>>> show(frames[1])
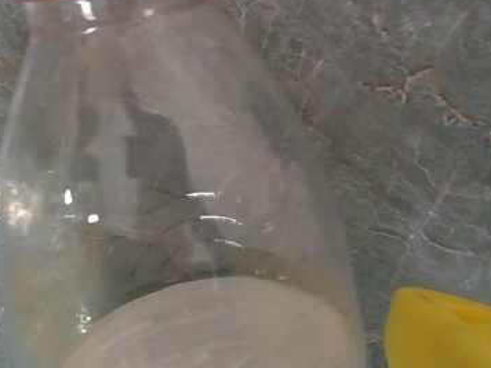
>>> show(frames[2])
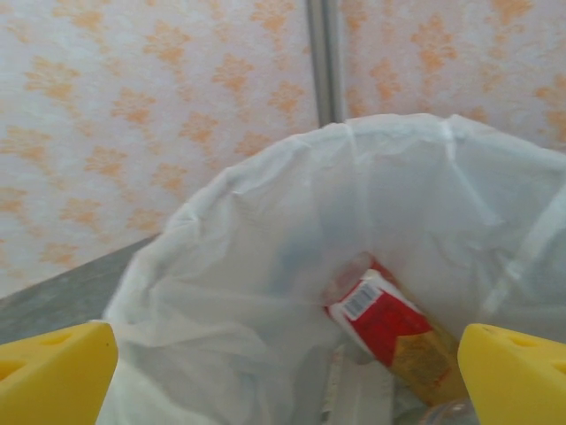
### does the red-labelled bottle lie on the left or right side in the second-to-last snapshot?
left

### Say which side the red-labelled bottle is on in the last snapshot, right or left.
right

